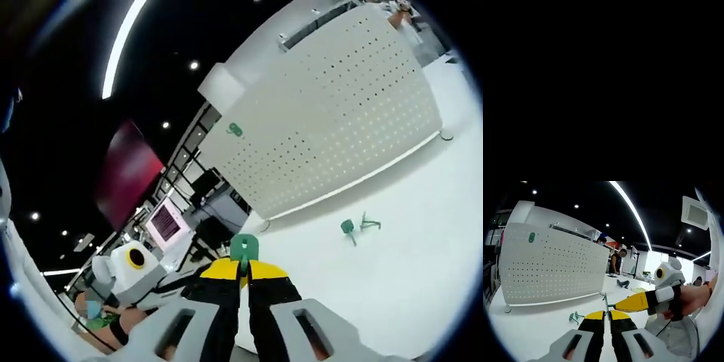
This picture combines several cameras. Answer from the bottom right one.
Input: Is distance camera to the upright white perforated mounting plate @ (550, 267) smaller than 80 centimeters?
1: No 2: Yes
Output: 2: Yes
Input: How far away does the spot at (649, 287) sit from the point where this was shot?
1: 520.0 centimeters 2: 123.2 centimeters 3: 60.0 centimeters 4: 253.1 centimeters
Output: 2: 123.2 centimeters
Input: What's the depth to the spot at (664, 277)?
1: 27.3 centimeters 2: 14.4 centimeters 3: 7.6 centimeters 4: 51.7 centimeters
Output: 2: 14.4 centimeters
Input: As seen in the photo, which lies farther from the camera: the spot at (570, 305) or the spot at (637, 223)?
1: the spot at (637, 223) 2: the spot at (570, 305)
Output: 1: the spot at (637, 223)
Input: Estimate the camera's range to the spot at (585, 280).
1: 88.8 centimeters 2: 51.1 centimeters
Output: 2: 51.1 centimeters
